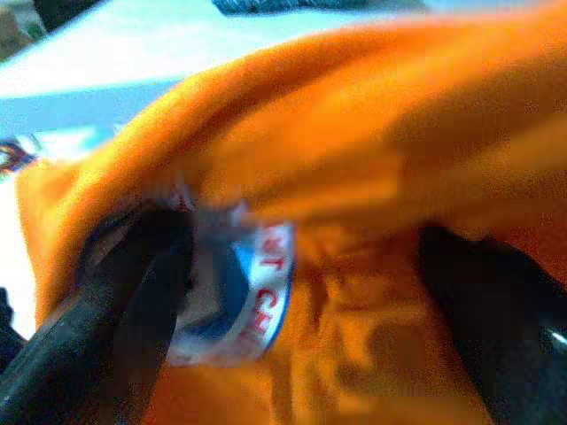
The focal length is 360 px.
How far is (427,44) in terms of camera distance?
6.2 centimetres

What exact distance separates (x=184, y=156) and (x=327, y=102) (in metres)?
0.03

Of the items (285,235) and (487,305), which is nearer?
(487,305)

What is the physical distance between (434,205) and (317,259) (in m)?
0.04

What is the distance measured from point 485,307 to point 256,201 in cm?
5.0

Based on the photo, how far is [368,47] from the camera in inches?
2.53

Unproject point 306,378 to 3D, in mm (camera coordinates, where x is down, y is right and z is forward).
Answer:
(50, 6, 107)

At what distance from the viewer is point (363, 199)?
72 mm

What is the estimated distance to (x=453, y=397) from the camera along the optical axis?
8.4 cm

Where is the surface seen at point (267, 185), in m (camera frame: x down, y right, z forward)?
(-0.005, -0.004, 0.072)

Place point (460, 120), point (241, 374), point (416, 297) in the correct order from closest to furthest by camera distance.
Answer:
1. point (460, 120)
2. point (416, 297)
3. point (241, 374)

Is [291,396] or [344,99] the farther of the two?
[291,396]

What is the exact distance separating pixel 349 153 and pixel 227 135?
0.077ft

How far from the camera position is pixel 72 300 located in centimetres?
6.1

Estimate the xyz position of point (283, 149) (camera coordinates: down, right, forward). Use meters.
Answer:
(-0.012, 0.000, 0.068)

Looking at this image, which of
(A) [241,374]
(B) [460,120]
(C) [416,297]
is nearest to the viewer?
(B) [460,120]

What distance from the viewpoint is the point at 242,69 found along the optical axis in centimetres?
6.2

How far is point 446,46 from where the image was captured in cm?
6.0

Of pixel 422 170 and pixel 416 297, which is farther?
pixel 416 297

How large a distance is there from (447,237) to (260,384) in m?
0.07

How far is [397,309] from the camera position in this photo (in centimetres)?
9.3

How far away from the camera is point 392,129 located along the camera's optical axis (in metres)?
0.06

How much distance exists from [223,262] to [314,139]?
0.06 m
